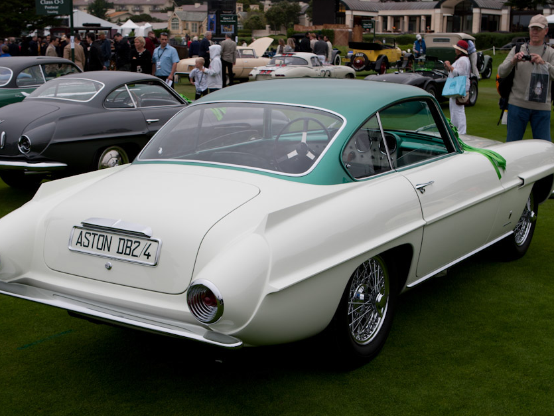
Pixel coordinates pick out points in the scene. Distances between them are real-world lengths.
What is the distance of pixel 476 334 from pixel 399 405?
1.08 metres

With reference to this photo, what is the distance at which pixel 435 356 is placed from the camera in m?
3.73

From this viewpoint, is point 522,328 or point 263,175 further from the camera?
point 522,328

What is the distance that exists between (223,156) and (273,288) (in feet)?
4.02

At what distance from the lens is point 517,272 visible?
5.18 meters

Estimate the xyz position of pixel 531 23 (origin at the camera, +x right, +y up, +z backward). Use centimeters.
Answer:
(264, 192, -670)

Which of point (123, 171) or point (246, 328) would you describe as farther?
point (123, 171)

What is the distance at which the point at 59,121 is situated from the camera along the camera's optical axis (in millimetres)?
7285

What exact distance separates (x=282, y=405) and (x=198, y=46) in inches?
726

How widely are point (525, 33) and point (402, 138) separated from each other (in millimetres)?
60022

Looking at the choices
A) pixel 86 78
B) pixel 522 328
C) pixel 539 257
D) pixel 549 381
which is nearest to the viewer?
pixel 549 381

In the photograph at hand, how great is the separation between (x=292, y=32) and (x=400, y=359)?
59.6 meters

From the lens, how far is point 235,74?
24.5 metres

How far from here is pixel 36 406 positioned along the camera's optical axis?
3186mm

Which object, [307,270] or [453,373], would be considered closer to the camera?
[307,270]

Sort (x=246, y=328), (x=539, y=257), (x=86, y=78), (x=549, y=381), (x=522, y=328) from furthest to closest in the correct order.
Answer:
(x=86, y=78)
(x=539, y=257)
(x=522, y=328)
(x=549, y=381)
(x=246, y=328)

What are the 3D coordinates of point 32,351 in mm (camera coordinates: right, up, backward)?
(-1463, -857, -3800)

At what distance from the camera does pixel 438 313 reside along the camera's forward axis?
4.37 metres

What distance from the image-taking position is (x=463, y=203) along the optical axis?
164 inches

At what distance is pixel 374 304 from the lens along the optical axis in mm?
3657

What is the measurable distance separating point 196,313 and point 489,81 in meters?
24.7

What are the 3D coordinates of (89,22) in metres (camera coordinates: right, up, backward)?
(-12.68, 12.52, -43.01)

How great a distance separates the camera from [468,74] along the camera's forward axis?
12022 millimetres
